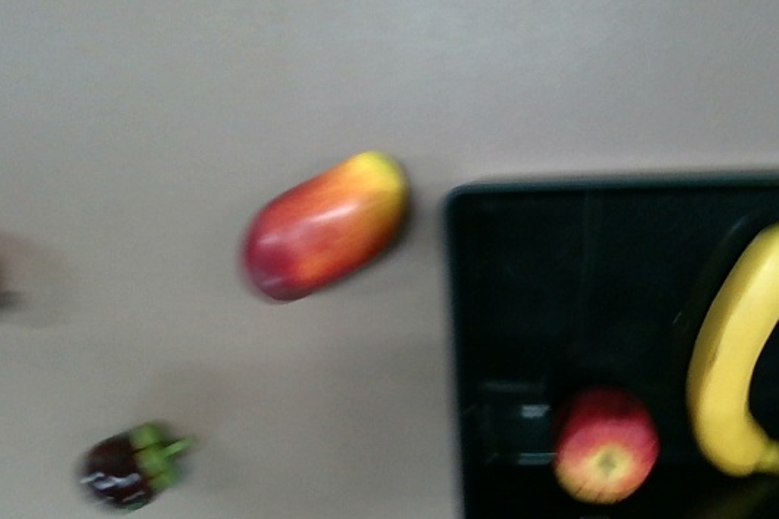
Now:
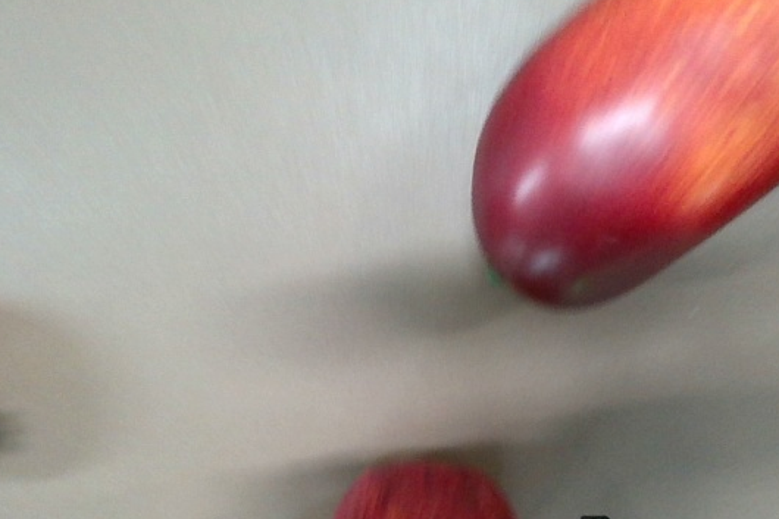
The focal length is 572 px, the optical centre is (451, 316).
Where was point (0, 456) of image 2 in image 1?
[15, 315]
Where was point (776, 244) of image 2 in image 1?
[380, 290]
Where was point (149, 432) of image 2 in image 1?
[94, 317]
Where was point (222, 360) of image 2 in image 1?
[135, 291]
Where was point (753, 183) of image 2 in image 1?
[324, 277]
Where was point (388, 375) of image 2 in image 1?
[212, 312]
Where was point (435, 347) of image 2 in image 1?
[234, 304]
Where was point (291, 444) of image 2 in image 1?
[164, 335]
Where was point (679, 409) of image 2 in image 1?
[338, 351]
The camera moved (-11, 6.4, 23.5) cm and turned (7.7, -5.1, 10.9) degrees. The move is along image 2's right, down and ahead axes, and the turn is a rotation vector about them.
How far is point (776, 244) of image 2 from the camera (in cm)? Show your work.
In image 1: (380, 290)
Lens distortion: small
Without the rotation = (380, 290) rotated by (-7.7, 5.1, -10.9) degrees = (435, 376)
Parallax in x = 435 - 776 = -341 px
Pixels from centre = 435 - 451 = -16 px
Depth = (focal length * move right - pixels from centre * move ahead) / parallax = (572 * (-11) - (-16) * 23.5) / (-341) = (-6292 - (-376)) / (-341) = -5916 / (-341) = 17.3 cm
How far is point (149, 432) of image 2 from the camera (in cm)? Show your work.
In image 1: (94, 317)
Lens distortion: small
Without the rotation = (94, 317) rotated by (-7.7, 5.1, -10.9) degrees = (169, 453)
Parallax in y = 453 - 432 = 21 px
Pixels from centre = 453 - 316 = 137 px
Depth = (focal length * move down - pixels from centre * move ahead) / parallax = (572 * 6.4 - 137 * 23.5) / 21 = (3660.8 - 3219.5) / 21 = 441.3 / 21 = 21.0 cm
